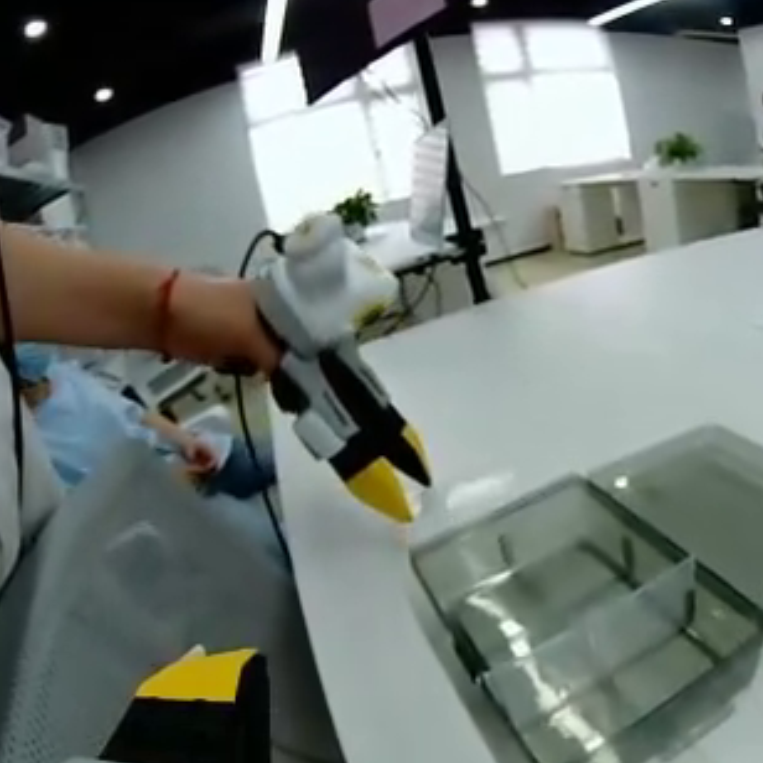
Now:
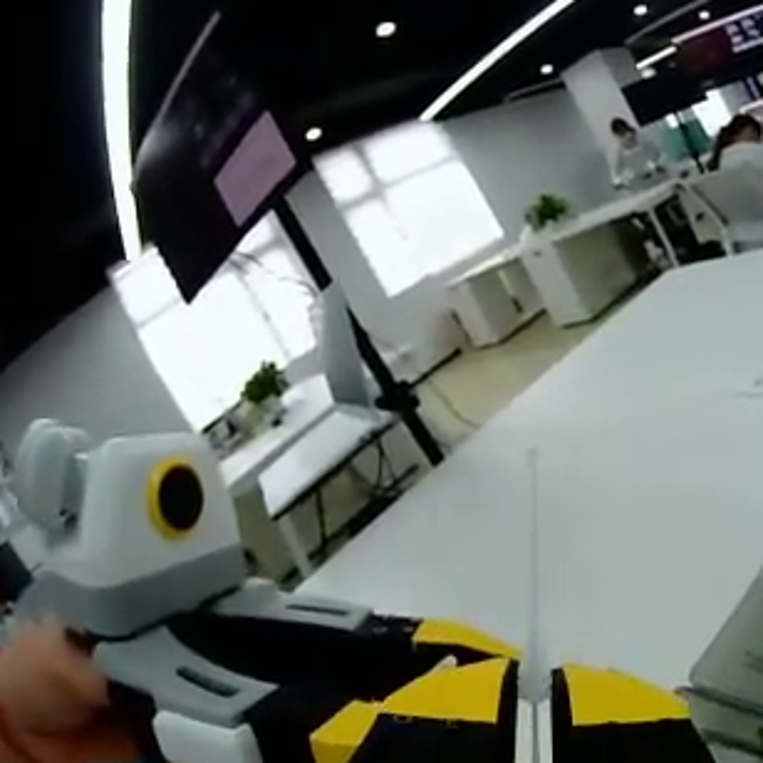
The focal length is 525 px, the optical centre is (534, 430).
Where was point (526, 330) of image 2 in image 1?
[619, 251]
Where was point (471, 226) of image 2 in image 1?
[603, 138]
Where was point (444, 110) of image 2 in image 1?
[614, 22]
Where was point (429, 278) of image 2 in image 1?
[546, 171]
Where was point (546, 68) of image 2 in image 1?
[725, 20]
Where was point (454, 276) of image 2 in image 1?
[570, 177]
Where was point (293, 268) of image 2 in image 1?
[417, 105]
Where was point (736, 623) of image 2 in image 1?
[650, 458]
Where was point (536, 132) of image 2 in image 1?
[696, 75]
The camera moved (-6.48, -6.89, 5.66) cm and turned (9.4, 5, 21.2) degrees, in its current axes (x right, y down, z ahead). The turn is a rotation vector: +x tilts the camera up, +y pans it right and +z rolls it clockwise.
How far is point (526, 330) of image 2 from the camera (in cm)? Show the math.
In image 1: (619, 251)
Lens distortion: too large to triangulate
Depth ≈ 493.2 cm
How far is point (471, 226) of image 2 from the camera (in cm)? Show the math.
In image 1: (603, 138)
Lens distortion: too large to triangulate
Depth ≈ 541.9 cm
